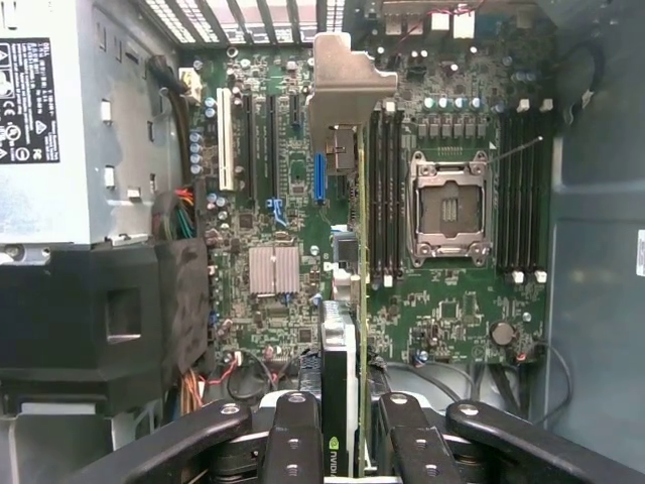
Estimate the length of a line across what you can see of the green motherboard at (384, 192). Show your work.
Real size ≈ 30.5 cm
Edges: (207, 192), (548, 192)
Apparent size = 548 − 207 = 341 px
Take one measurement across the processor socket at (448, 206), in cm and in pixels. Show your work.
Real size ≈ 8.4 cm
Edges: (448, 161), (448, 256)
Apparent size = 256 − 161 = 95 px
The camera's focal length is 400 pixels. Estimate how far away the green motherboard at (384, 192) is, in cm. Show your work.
Depth = focal length × real size ÷ apparent size = 400 × 30.5 ÷ 341 = 35.8 cm
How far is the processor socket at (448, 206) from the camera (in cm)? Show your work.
Depth = focal length × real size ÷ apparent size = 400 × 8.4 ÷ 95 = 35.4 cm
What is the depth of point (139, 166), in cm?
27.6
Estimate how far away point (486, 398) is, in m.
0.390
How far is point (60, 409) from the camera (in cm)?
23.3
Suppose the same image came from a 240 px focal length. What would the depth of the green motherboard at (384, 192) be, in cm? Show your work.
Depth = focal length × real size ÷ apparent size = 240 × 30.5 ÷ 341 = 21.5 cm
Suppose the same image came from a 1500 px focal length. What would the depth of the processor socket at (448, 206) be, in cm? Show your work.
Depth = focal length × real size ÷ apparent size = 1500 × 8.4 ÷ 95 = 132.6 cm
